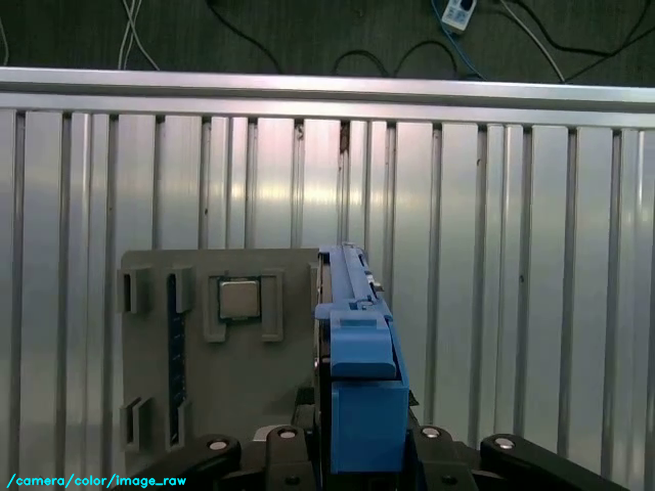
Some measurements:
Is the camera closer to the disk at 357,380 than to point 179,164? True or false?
True.

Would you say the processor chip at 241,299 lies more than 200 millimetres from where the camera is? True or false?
True.

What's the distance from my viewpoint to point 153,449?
About 336 millimetres.

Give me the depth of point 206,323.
About 331 millimetres.

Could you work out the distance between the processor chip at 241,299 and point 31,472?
About 239 millimetres.

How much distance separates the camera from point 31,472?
About 347 millimetres.

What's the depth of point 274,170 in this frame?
About 351 millimetres.

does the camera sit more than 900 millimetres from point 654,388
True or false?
False.

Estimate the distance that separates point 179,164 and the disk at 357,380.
About 294 millimetres.

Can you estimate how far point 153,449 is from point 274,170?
About 257 millimetres.

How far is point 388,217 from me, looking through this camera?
About 355 millimetres.

